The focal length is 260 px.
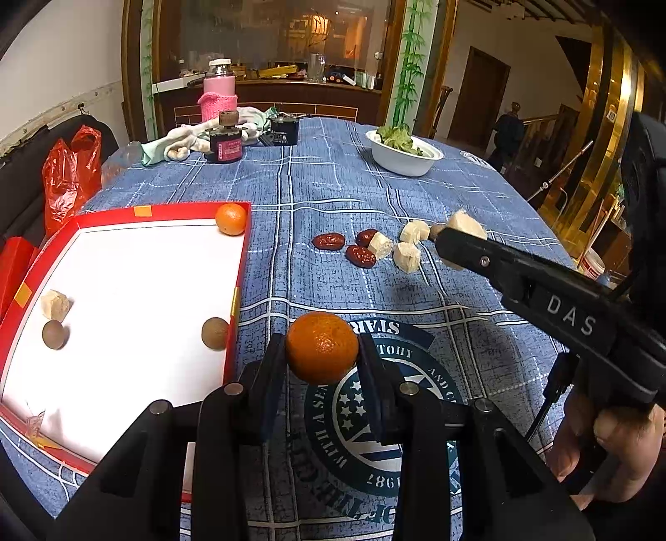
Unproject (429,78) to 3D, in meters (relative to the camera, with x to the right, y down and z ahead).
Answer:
(0.565, -1.010, 0.958)

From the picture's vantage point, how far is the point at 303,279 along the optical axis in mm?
221

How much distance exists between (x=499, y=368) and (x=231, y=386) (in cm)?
21.5

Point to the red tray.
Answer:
[239, 266]

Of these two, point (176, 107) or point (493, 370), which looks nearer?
point (493, 370)

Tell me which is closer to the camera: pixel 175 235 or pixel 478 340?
pixel 478 340

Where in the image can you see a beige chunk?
(54,304)

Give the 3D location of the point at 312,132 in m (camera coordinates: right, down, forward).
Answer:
(-0.018, -0.323, 0.528)

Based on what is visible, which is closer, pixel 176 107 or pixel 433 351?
pixel 433 351

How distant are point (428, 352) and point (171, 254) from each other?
0.821ft

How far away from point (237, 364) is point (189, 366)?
35mm

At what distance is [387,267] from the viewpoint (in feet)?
0.812

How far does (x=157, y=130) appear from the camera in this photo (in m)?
1.172

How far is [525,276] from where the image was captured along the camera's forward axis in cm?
6.7

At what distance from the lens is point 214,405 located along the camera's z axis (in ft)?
0.226

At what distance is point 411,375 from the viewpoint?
0.558 ft

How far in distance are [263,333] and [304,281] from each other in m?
0.063

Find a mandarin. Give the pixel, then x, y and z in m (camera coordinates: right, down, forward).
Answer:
[321,347], at (0.000, 0.030, 0.100)

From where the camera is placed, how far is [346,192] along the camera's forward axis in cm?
33.9

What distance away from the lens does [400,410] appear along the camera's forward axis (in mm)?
70
